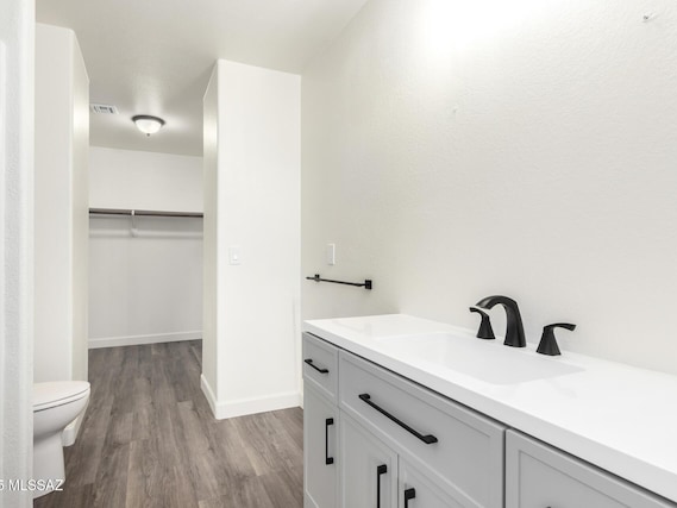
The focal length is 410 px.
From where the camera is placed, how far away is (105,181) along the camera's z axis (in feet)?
16.5

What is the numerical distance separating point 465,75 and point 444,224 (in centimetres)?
55

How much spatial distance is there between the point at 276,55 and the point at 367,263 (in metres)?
1.61

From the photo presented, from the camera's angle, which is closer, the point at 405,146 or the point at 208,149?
the point at 405,146

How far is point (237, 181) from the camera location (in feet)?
9.42

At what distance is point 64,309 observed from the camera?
2450mm

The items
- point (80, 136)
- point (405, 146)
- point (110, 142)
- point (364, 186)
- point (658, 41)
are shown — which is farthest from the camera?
point (110, 142)

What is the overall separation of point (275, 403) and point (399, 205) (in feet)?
6.05

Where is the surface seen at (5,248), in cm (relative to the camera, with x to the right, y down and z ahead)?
(-109, -2, 136)

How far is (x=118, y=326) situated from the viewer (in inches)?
199

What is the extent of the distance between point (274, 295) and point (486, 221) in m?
1.91

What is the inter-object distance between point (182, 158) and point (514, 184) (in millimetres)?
4962

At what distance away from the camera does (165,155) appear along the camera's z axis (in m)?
5.33

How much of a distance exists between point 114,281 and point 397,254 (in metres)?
4.35

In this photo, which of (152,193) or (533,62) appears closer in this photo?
(533,62)

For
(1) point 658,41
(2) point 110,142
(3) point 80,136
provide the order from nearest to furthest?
(1) point 658,41, (3) point 80,136, (2) point 110,142

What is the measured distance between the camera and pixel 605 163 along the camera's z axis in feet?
3.46

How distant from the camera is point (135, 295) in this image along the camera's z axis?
5140mm

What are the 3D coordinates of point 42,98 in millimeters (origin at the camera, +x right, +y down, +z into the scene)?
(-1715, -903, 2406)

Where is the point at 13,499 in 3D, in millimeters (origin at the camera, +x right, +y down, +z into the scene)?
(-1065, 804, 1362)

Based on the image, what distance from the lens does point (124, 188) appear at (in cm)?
511

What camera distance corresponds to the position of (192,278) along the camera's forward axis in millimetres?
5401
